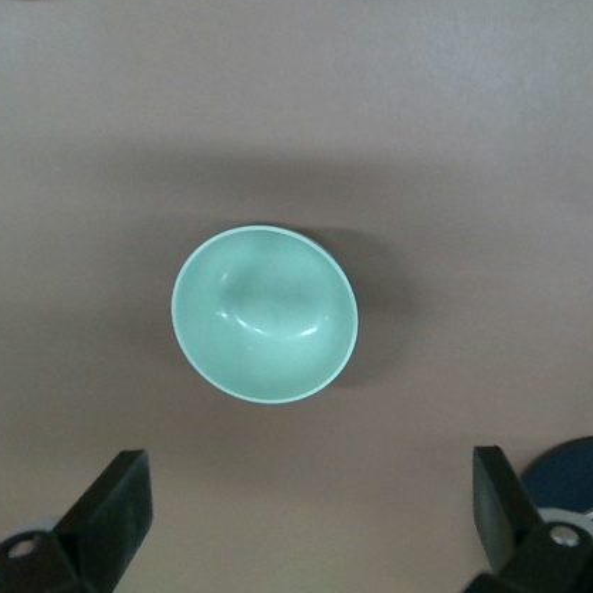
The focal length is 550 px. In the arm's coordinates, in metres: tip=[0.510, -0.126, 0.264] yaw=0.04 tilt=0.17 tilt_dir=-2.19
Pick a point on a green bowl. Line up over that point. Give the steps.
Green bowl: pixel (265, 312)
Where the gripper would land: (369, 244)
Offset right in the picture ≈ -0.084 m
Offset up in the picture ≈ -0.058 m
Picture right, in the arm's axes = (cos(yaw), sin(yaw)) = (cos(0.04), sin(0.04)) = (0.999, 0.040)
Picture up, in the arm's axes = (-sin(yaw), cos(yaw)) = (-0.040, 0.999)
Move = offset right × picture right + offset up × picture up = -0.084 × (0.999, 0.040) + (-0.058) × (-0.040, 0.999) = (-0.082, -0.061) m
Target = tip + move = (0.510, -0.126) + (-0.082, -0.061) = (0.428, -0.187) m
Distance to move = √((-0.082)² + (-0.061)²) = 0.102 m
Lined up to begin with (within 0.02 m)? 0.102 ≥ 0.02, so no
